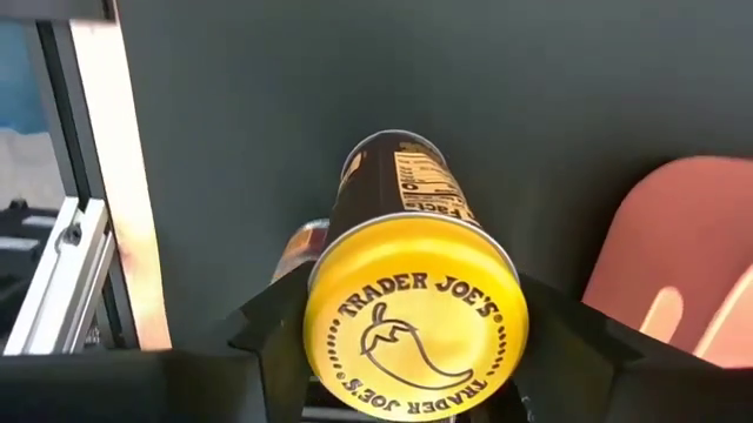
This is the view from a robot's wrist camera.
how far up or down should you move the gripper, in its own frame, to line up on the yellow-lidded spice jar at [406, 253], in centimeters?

You need 2.3 centimeters up.

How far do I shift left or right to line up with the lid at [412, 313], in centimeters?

0.4 centimeters to the left, roughly.

